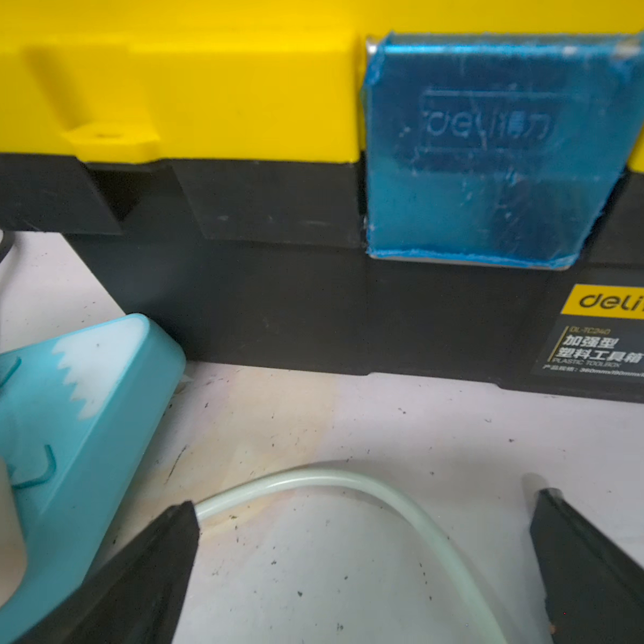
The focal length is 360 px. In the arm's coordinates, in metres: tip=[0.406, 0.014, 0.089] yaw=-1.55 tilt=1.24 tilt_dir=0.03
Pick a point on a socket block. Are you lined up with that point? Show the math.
Socket block: pixel (90, 401)
Going straight down, the gripper lands at: (364, 582)
Gap right in the image ~ -0.113 m
Gap up in the image ~ 0.049 m
Image right, in the arm's axes = (cos(yaw), sin(yaw)) = (cos(-1.55), sin(-1.55)) = (0.021, -1.000)
Image up, in the arm's axes = (-sin(yaw), cos(yaw)) = (1.000, 0.021)
Move = gap right * image right + gap up * image up = -0.113 * (0.021, -1.000) + 0.049 * (1.000, 0.021) = (0.047, 0.114) m
Target = tip + move = (0.406, 0.014) + (0.047, 0.114) = (0.453, 0.128) m
Distance to move = sqrt(0.047**2 + 0.114**2) = 0.123 m
Lined up (within 0.02 m)? 0.123 >= 0.02, so no
